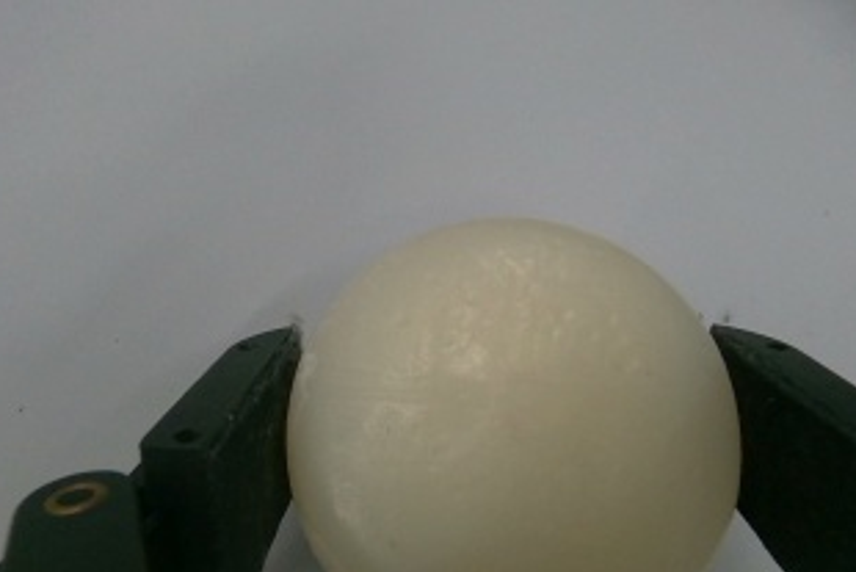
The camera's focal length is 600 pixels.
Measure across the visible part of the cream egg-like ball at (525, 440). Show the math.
Physical size ≈ 6.1 cm
Opposite edges: (288, 440), (738, 440)
Size in the image = 738 - 288 = 450 px
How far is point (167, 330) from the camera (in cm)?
11.9
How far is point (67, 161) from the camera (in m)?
0.131
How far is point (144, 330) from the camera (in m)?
0.118
